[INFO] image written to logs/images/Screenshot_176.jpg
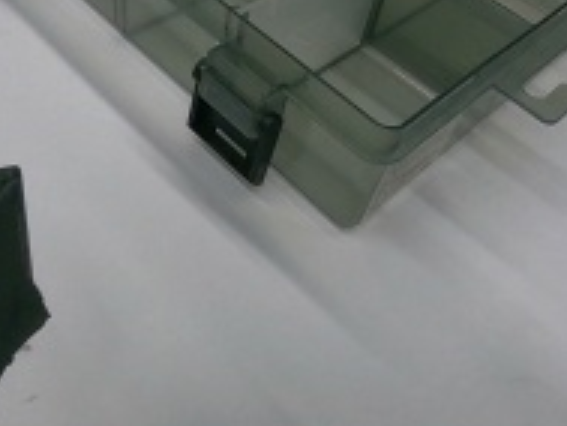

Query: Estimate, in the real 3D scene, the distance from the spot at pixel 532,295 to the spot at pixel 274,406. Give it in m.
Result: 0.074 metres
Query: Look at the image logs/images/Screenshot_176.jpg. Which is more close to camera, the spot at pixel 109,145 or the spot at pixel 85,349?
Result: The spot at pixel 85,349 is closer.
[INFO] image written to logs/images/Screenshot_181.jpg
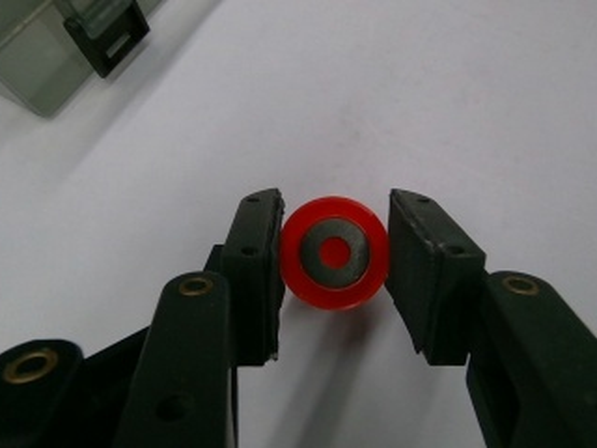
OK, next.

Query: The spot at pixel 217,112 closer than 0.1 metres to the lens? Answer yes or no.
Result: no
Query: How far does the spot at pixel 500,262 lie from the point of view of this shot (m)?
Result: It's 0.124 metres away.
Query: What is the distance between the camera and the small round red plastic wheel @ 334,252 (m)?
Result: I'd estimate 0.094 metres.
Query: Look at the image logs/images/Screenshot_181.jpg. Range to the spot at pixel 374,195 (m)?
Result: About 0.134 metres.
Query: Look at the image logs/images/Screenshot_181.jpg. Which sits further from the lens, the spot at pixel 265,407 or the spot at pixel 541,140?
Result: The spot at pixel 541,140 is further away.
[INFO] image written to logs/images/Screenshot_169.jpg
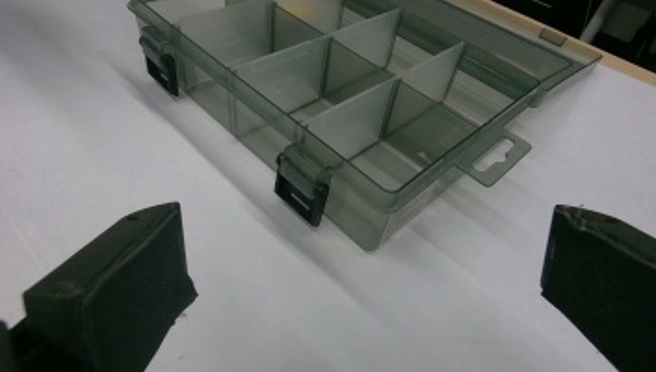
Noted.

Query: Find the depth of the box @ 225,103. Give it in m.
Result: It's about 0.203 metres away.
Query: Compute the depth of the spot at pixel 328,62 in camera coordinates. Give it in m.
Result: It's roughly 0.229 metres from the lens.
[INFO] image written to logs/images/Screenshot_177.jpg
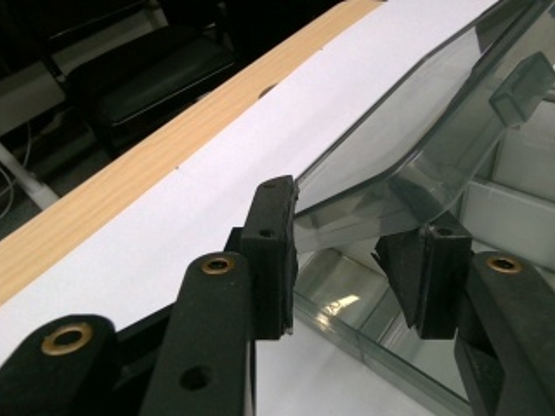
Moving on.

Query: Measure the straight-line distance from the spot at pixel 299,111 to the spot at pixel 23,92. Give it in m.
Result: About 1.379 metres.
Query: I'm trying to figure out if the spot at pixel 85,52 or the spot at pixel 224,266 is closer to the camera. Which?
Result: The spot at pixel 224,266 is closer.
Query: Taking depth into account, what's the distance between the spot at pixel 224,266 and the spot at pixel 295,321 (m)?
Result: That's roughly 0.137 metres.
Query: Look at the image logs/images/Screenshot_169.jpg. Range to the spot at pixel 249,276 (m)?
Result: Depth: 0.163 metres.
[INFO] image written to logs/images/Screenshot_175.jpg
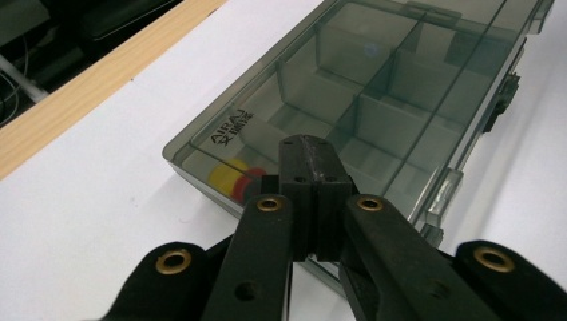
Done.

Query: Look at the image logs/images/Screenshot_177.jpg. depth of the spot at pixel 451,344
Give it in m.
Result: 0.170 metres from the camera.
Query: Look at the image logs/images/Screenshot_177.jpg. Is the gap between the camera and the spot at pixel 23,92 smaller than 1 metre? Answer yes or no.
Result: no
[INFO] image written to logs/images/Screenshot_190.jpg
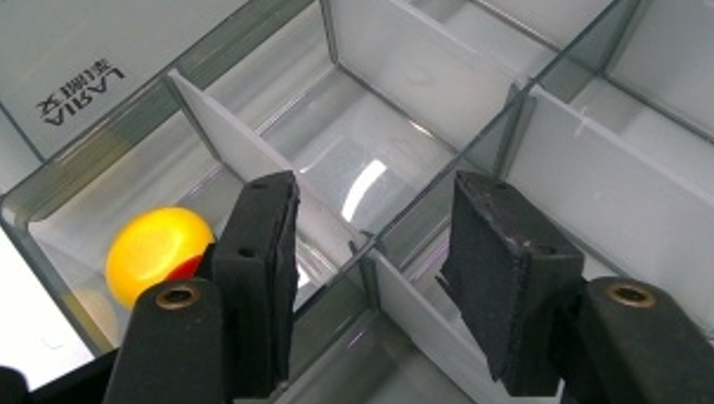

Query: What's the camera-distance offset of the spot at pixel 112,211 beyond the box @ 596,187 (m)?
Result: I'd say 0.036 metres.
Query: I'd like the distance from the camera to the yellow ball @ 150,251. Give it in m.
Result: It's 0.125 metres away.
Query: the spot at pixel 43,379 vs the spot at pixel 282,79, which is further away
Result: I think the spot at pixel 282,79.
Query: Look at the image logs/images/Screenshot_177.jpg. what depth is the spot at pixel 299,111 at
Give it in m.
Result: Roughly 0.330 metres from the viewpoint.
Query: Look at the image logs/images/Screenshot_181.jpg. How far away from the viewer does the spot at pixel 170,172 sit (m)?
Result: Somewhere near 0.140 metres.
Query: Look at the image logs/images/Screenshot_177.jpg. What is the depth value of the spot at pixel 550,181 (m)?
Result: Approximately 0.200 metres.
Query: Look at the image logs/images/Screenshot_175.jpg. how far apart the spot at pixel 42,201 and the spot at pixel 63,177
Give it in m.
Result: About 0.022 metres.
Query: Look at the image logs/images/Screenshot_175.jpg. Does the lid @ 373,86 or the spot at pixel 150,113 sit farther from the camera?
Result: The spot at pixel 150,113, it's more distant.
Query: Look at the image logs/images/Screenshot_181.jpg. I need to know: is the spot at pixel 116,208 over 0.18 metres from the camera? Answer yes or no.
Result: no
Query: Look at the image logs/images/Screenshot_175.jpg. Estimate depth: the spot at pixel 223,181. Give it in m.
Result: 0.154 metres.
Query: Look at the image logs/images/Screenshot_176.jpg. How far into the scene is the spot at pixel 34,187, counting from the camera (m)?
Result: Its depth is about 0.165 metres.
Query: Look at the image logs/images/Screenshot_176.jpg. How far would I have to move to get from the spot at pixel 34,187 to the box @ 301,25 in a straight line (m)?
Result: That's roughly 0.084 metres.
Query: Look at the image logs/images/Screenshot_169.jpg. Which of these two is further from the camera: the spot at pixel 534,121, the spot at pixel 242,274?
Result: My answer is the spot at pixel 534,121.
